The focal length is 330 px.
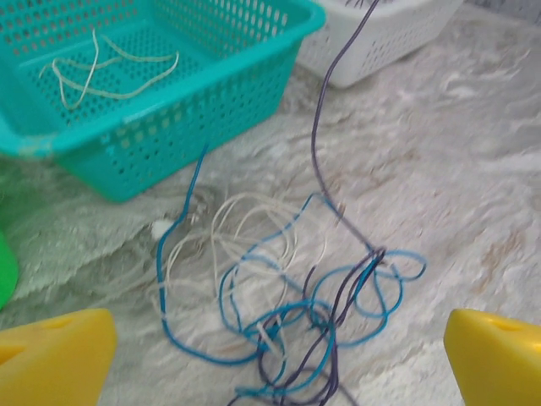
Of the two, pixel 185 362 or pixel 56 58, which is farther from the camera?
pixel 56 58

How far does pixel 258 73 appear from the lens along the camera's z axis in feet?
0.891

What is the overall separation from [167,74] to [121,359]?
12.44 inches

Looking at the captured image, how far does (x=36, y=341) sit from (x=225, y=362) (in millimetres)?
159

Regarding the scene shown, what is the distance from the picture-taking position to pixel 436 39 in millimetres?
456

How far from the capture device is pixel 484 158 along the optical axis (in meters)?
0.319

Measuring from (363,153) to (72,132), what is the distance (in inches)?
9.57

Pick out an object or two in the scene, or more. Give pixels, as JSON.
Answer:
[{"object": "cables", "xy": [286, 296]}, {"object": "white cord", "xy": [93, 68]}]

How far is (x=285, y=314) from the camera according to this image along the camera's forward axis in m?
0.229

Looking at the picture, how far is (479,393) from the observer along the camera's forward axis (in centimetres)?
7.9

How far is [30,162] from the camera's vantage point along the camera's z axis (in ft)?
1.035

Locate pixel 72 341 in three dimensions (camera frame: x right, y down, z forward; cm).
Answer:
(-4.7, 3.2, 7.6)

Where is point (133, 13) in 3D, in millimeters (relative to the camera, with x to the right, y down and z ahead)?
(-198, -264, 458)

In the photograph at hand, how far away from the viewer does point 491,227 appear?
0.891 ft

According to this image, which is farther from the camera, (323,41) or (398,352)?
(323,41)

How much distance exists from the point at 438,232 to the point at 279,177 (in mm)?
142

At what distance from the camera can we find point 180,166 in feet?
0.986

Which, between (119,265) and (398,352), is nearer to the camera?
(398,352)
